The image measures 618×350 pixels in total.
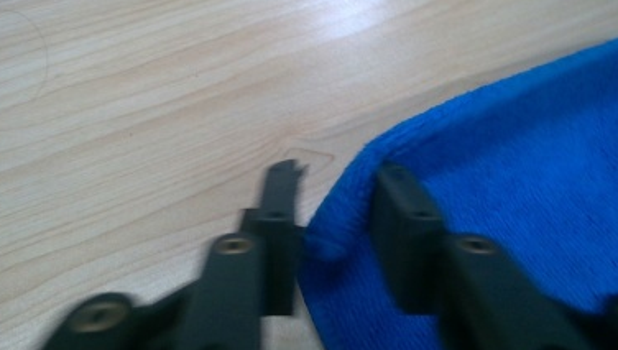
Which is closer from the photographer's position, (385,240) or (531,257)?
(385,240)

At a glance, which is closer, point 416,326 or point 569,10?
point 416,326

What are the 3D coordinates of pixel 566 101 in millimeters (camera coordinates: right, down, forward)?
(118, -34, 166)

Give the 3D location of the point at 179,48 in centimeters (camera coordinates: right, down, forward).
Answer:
(-6.7, -6.5, 18.1)

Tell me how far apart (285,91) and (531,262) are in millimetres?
120

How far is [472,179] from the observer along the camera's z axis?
0.140 m

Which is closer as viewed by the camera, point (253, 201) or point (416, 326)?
point (416, 326)

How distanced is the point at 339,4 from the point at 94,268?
178 millimetres

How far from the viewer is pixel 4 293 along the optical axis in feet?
0.403

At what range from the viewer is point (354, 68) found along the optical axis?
179 millimetres

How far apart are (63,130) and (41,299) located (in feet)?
0.240

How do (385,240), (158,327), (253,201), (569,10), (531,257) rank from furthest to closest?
(569,10) → (253,201) → (531,257) → (385,240) → (158,327)

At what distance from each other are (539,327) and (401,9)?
190mm

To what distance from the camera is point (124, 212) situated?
13.9 centimetres

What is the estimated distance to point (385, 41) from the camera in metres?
0.189

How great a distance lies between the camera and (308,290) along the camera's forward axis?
0.346ft

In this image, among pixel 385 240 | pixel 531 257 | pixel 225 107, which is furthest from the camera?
pixel 225 107

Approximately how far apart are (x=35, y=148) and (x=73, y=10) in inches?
3.55

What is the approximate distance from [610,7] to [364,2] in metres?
0.143

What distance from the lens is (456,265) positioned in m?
0.067

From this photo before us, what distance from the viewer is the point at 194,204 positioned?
0.142 meters

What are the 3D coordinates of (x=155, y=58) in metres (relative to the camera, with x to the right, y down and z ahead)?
(-0.078, -0.059, 0.177)

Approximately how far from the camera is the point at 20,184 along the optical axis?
0.465ft
